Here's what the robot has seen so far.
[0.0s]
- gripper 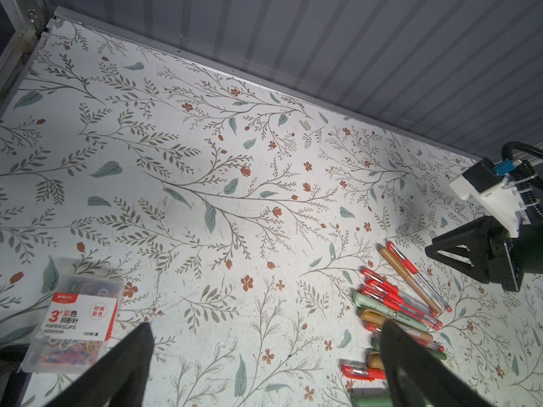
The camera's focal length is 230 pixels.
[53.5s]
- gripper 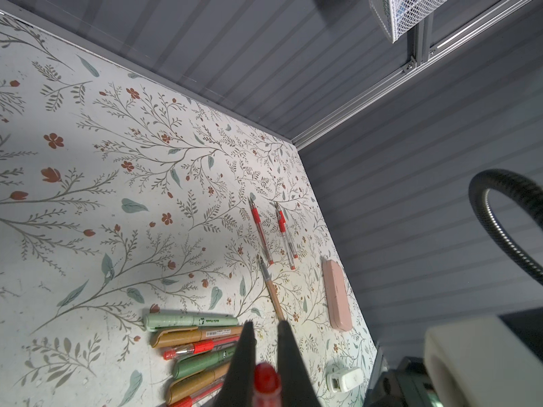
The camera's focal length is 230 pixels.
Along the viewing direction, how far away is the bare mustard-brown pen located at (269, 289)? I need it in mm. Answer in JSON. {"value_mm": 423}
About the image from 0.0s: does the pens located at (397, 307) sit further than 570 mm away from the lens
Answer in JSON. {"value": false}
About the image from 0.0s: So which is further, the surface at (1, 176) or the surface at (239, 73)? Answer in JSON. {"value": "surface at (239, 73)"}
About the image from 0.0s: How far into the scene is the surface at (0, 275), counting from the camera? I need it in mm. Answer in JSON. {"value_mm": 196}
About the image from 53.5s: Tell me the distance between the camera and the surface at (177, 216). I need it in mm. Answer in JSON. {"value_mm": 326}
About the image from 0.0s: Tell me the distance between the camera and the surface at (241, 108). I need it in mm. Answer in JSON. {"value_mm": 384}
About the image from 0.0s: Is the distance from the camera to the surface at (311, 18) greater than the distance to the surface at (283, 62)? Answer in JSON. {"value": false}
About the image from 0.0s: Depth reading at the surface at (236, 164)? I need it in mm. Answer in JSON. {"value_mm": 339}
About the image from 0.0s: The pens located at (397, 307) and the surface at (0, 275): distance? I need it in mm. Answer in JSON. {"value_mm": 467}
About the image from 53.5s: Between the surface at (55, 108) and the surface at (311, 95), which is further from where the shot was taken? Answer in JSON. {"value": "surface at (311, 95)"}
